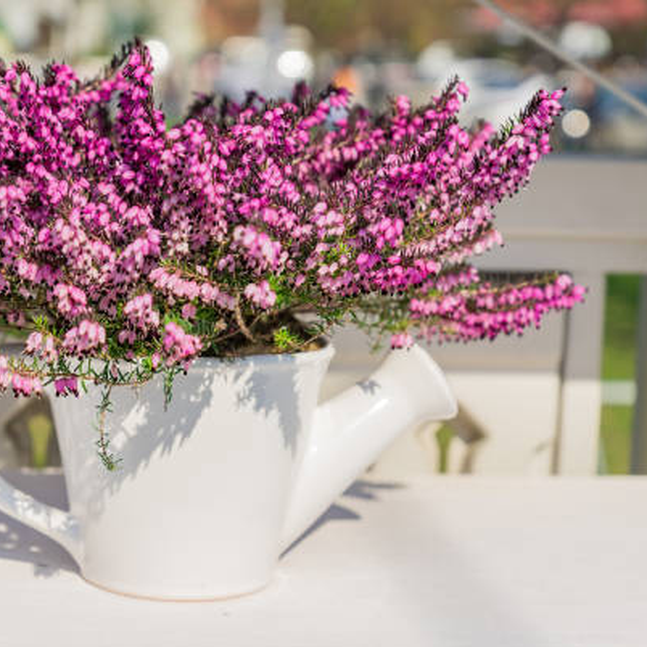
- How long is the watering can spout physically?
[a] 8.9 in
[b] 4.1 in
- [b]
